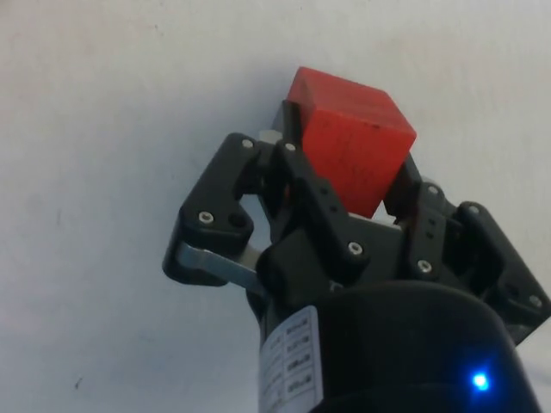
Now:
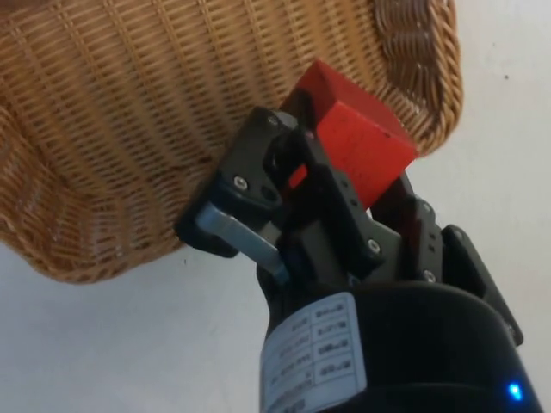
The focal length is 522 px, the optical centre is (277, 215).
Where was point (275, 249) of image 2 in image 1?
moved
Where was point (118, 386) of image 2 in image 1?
out of view
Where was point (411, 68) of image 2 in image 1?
out of view
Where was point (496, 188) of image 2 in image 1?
out of view
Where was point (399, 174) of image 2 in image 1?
moved
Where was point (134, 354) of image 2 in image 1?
out of view
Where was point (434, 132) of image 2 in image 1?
out of view
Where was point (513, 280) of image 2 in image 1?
[503, 74]
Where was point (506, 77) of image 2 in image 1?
out of view
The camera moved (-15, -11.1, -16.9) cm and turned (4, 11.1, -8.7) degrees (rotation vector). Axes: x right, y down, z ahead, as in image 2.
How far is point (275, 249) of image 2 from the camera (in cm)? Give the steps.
Same point in image 1: it moved, so can't triangulate
Depth ≈ 15.0 cm
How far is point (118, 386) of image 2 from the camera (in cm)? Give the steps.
Same point in image 1: out of view, so can't triangulate
Depth ≈ 49.2 cm
